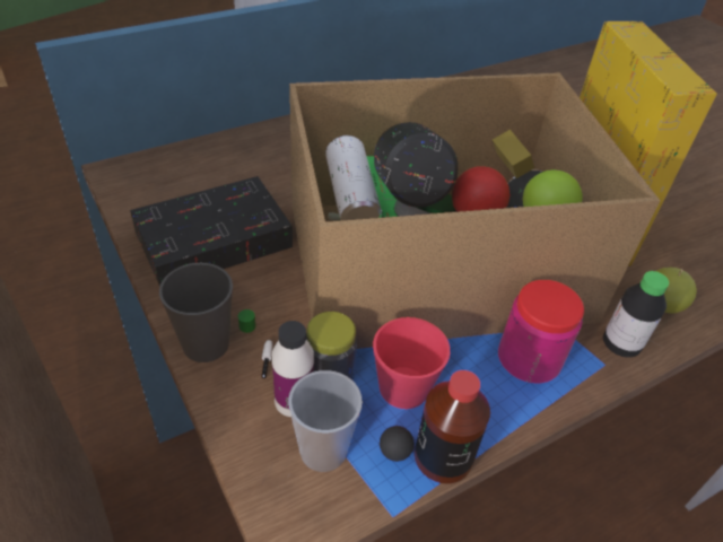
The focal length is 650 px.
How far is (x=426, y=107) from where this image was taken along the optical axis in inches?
37.74

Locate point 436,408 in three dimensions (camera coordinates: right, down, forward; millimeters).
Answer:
(77, 140, 666)

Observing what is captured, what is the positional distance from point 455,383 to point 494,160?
513 mm

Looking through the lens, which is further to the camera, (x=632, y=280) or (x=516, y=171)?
(x=632, y=280)

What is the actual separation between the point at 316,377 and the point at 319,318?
0.273 feet

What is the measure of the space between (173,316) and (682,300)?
2.216 feet

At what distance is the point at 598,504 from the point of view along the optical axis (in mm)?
1681

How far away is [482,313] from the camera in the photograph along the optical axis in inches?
33.51

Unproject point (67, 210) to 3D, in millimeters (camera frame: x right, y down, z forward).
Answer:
(-1063, -218, 2355)

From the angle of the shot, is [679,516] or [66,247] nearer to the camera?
[679,516]

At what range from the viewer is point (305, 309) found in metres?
0.900

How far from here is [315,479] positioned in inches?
28.56

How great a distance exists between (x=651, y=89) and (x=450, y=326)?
0.395 meters

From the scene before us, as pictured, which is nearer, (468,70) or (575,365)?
(575,365)

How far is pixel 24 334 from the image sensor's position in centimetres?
121.3

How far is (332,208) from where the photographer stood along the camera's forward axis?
1.053 meters

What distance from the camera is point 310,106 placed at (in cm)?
92.2
